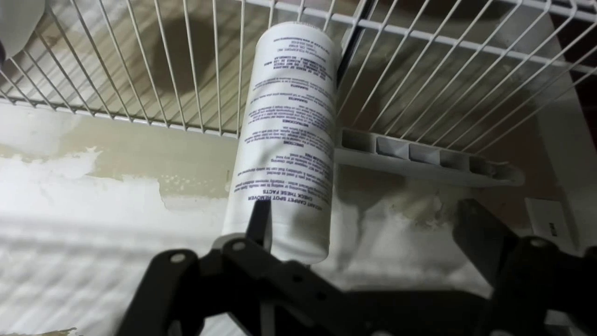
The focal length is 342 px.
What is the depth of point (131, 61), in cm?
38.3
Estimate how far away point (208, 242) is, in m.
0.475
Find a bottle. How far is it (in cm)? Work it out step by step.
Pixel: (291, 130)
Opposite edges: (241, 132), (333, 149)
Span in pixels = √((333 − 241)² + (149 − 132)²) = 94 px
Physical span ≈ 7.6 cm
Depth = focal length × physical span ÷ span in pixels = 342 × 7.6 ÷ 94 = 27.7 cm
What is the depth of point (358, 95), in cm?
40.9
